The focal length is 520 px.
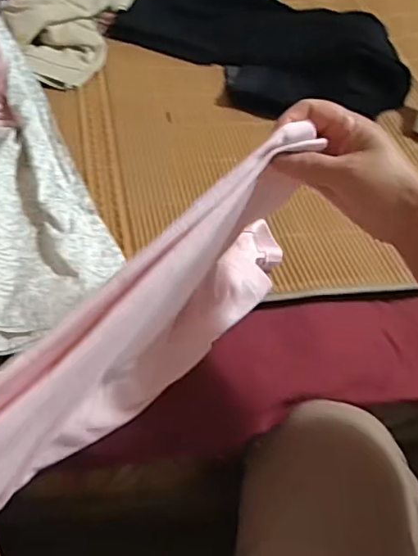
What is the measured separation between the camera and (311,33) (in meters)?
0.745

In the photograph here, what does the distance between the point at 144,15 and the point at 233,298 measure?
54.7 centimetres

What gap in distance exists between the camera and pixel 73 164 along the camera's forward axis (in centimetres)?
62.0

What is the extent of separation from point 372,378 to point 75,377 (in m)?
0.324

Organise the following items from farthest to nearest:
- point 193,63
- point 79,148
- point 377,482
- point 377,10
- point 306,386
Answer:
point 377,10 > point 193,63 > point 79,148 > point 306,386 > point 377,482

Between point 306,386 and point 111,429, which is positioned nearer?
point 111,429

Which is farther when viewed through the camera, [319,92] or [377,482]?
[319,92]

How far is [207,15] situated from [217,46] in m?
0.057

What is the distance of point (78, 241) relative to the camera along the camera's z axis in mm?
548

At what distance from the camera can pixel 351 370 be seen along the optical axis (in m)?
0.558

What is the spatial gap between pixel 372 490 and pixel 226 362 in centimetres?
15.6

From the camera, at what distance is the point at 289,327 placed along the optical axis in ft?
1.844

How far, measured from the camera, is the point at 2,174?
0.581 metres

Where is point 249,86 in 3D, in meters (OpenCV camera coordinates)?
(0.058, -0.286, 0.758)

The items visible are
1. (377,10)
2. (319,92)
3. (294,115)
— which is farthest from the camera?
(377,10)

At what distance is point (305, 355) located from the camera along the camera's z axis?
0.550 m

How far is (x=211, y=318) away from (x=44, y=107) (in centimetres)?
37.2

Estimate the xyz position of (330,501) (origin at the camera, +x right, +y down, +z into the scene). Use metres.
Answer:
(0.093, 0.175, 0.449)

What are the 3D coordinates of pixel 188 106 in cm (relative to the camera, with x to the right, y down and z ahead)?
(-3.0, -25.0, 73.5)

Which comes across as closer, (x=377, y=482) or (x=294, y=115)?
(x=294, y=115)

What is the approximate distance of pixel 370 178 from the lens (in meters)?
0.384

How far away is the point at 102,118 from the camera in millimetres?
690

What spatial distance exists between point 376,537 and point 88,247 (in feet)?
1.183
